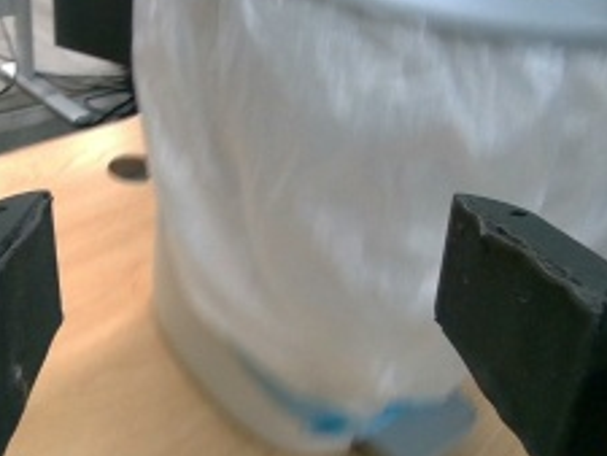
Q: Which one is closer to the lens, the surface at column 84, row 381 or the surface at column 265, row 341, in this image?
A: the surface at column 265, row 341
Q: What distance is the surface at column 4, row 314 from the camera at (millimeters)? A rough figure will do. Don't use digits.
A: seventy-five millimetres
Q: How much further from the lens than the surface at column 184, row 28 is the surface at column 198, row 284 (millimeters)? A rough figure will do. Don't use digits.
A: thirty-three millimetres
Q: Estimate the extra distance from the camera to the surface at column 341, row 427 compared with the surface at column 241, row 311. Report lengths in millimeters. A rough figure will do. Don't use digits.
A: fifty-nine millimetres
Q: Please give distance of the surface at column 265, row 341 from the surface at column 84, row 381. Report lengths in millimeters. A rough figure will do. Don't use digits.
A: one hundred forty-seven millimetres
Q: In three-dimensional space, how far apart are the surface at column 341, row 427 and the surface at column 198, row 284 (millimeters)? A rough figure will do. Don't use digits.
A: one hundred thirteen millimetres
